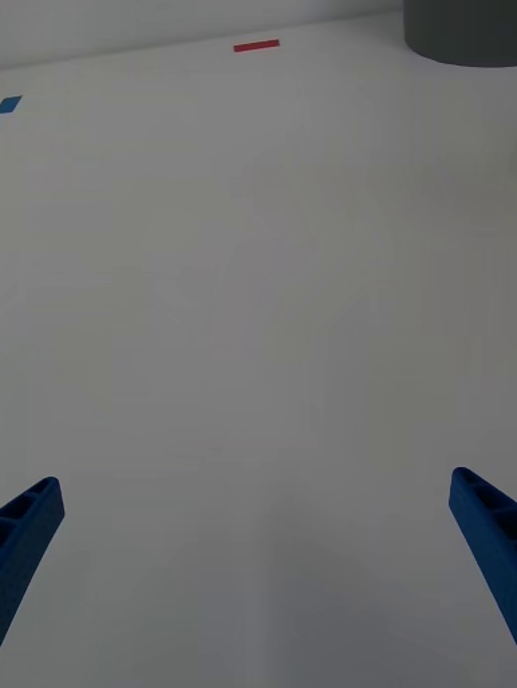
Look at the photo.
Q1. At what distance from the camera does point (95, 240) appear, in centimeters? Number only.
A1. 32.4

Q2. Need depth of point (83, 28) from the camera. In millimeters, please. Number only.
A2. 534

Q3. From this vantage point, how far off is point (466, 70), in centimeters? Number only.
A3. 42.2

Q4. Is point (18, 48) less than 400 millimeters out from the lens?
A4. No

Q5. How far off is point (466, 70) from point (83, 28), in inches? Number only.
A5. 15.0

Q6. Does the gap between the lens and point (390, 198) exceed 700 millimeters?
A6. No

